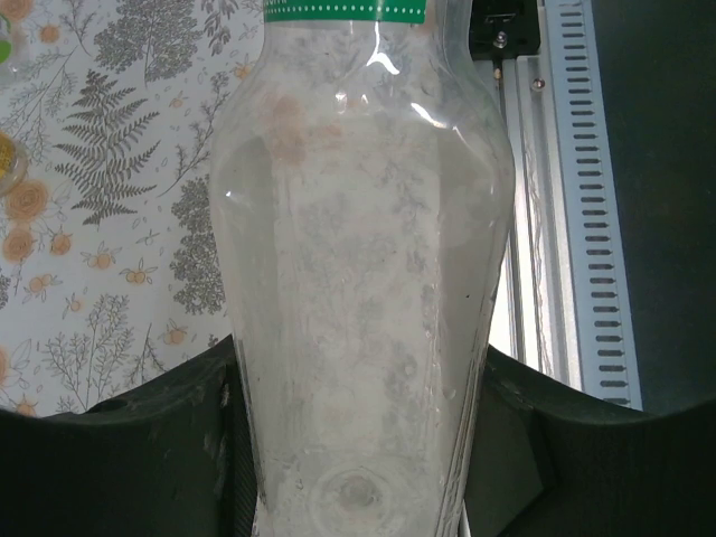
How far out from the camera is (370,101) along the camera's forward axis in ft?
0.239

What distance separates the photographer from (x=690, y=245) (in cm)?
33.6

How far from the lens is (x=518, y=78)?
0.379 meters

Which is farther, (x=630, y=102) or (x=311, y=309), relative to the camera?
(x=630, y=102)

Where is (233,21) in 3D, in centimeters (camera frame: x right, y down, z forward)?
(-11.5, -23.7, 41.6)

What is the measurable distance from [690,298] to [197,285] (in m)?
0.383

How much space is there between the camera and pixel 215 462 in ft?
0.278

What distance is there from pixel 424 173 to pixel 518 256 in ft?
0.967

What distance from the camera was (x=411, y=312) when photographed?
0.264 ft

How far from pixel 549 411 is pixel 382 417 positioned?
0.108 ft

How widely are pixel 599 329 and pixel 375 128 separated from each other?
31.9 centimetres

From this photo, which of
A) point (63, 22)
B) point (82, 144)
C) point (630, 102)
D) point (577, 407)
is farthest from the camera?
point (63, 22)

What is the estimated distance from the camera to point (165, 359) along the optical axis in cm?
34.6

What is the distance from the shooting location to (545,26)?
1.277ft

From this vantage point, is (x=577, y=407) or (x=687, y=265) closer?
(x=577, y=407)

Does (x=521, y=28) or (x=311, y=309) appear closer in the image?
(x=311, y=309)

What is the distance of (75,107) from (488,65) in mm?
381

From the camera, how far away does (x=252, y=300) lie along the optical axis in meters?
0.086

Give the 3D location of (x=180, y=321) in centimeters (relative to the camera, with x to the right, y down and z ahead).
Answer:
(-13.9, 4.2, 35.2)

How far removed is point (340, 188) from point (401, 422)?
4.9 cm

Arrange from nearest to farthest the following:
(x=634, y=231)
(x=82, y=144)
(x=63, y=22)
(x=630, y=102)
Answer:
(x=634, y=231) < (x=630, y=102) < (x=82, y=144) < (x=63, y=22)

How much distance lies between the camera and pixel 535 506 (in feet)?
0.227

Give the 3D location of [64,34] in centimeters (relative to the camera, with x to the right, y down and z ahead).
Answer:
(-28.5, -23.2, 42.7)
